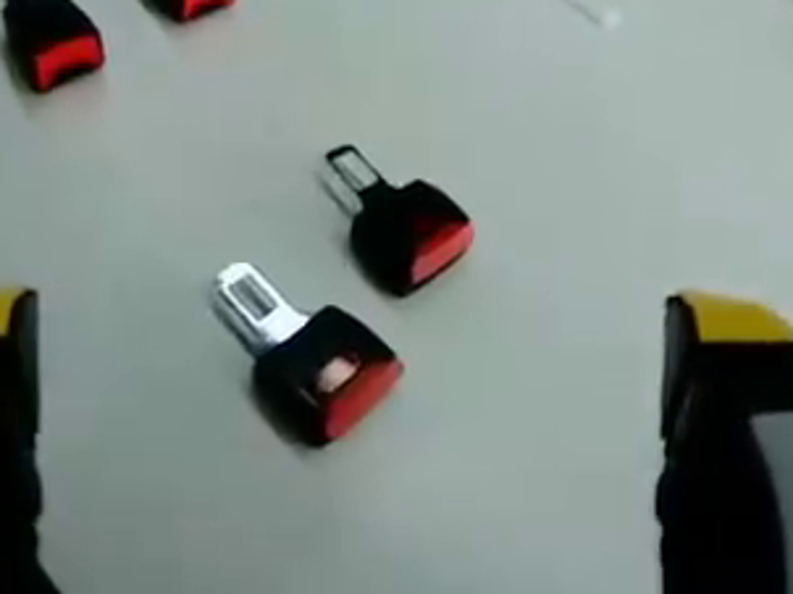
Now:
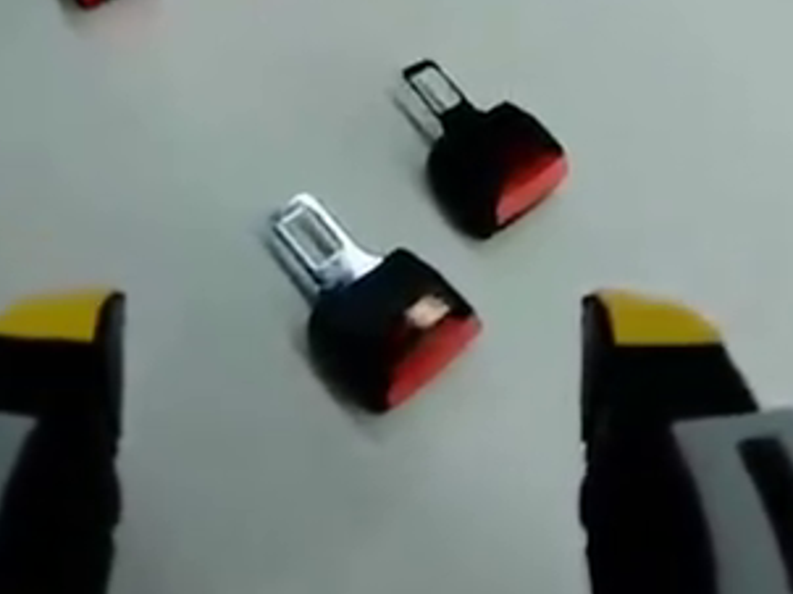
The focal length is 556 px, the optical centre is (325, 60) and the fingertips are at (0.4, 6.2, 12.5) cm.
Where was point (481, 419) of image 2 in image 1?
[408, 452]
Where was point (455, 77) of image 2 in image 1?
[372, 159]
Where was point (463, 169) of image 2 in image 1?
[381, 238]
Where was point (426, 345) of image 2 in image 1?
[357, 386]
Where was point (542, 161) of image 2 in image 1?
[450, 229]
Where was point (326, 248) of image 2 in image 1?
[264, 307]
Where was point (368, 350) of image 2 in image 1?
[306, 393]
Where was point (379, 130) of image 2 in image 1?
[305, 207]
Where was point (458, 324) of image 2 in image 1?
[383, 367]
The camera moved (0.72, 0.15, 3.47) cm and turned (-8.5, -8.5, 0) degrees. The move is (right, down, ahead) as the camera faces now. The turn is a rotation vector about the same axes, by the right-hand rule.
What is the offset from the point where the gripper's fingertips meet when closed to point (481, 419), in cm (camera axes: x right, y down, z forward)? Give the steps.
In image 1: (408, 452)
Lens distortion: too large to triangulate
Estimated depth ≈ 17.0 cm
Right of the camera ≈ 5.8 cm
Down from the camera ≈ 13.4 cm
Offset = (right, down, depth) - fingertips = (5.8, 13.4, 17.0) - (0.4, 6.2, 12.5) = (5.4, 7.2, 4.5) cm
If I closed now, would that point be between the fingertips? no
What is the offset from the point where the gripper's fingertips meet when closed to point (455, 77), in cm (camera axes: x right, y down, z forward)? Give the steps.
In image 1: (372, 159)
Lens distortion: small
With the camera's turn undone = (372, 159) rotated by (8.5, 8.5, 0) degrees = (456, 77)
Disparity in x = 456 - 455 = 1 px, too small to triangulate
Estimated depth ≈ 27.5 cm
Right of the camera ≈ 6.6 cm
Down from the camera ≈ 0.9 cm
Offset = (right, down, depth) - fingertips = (6.6, 0.9, 27.5) - (0.4, 6.2, 12.5) = (6.2, -5.3, 15.0) cm
If I closed now, would that point be between the fingertips? no
